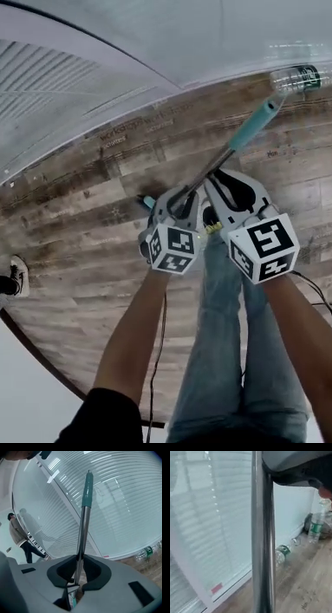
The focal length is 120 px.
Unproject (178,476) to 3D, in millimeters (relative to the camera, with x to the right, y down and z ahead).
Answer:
(-167, -135, 255)

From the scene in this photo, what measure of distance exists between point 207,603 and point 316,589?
0.497 meters

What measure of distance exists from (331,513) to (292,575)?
61.1 centimetres

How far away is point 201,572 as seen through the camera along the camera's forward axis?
1.201ft

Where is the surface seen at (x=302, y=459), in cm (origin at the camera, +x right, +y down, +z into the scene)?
(3.4, -5.3, 7.5)

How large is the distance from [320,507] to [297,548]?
33.0 cm

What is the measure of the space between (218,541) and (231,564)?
4.98 inches

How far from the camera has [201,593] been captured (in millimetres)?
361

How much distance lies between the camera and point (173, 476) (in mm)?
244

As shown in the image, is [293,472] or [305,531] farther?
[305,531]

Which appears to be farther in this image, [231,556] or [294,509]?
[294,509]

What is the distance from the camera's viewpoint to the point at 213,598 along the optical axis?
0.404 meters

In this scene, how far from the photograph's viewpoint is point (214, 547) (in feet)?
1.276

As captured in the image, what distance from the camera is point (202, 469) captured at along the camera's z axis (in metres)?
0.296

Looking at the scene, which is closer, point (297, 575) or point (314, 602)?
point (314, 602)

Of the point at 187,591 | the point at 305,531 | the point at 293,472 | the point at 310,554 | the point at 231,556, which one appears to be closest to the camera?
the point at 293,472

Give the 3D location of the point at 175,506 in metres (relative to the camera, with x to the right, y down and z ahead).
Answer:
(-0.181, -0.069, 0.270)

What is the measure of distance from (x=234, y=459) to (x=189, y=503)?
0.186 metres

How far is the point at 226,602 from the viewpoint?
0.429m

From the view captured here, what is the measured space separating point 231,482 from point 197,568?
29.2cm

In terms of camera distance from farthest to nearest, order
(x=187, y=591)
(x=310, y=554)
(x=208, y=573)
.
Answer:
(x=310, y=554) > (x=208, y=573) > (x=187, y=591)

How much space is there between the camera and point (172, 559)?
28.7 cm

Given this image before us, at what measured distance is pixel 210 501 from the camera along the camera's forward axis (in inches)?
13.46
